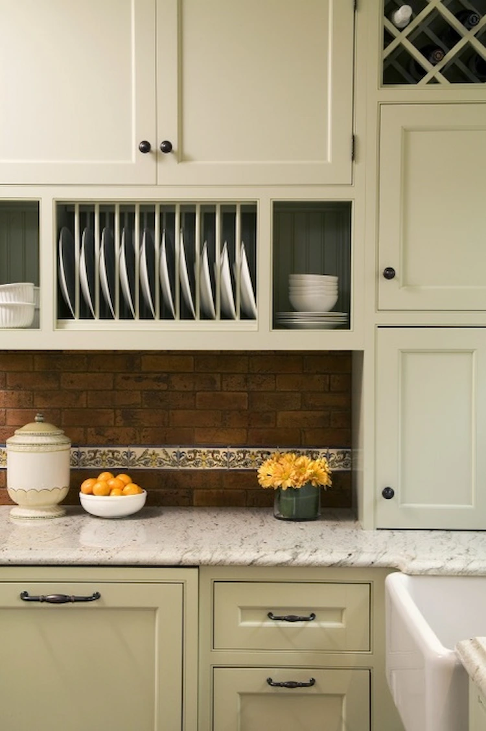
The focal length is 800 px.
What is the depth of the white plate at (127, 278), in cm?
234.8
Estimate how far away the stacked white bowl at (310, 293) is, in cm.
228.5
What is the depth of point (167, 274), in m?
2.262
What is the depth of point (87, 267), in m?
2.317
